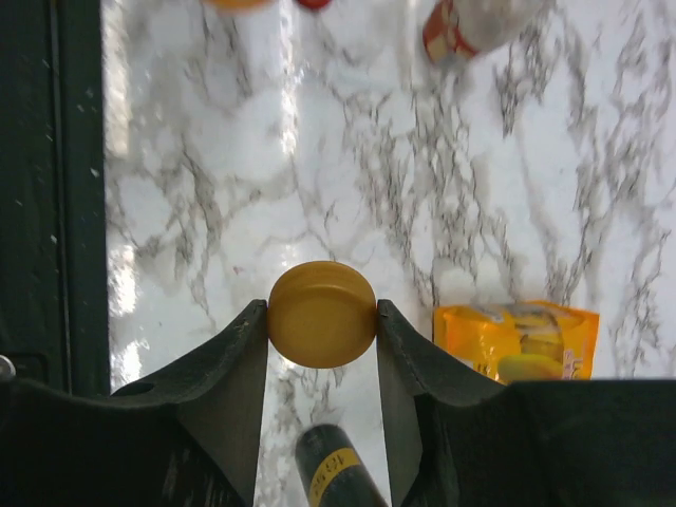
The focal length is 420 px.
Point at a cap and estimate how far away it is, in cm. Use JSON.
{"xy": [322, 319], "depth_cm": 13.8}
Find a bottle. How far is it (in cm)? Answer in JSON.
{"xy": [466, 29], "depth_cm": 33.1}
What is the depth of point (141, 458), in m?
0.05
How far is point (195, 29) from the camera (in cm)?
34.4
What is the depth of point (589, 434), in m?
0.03
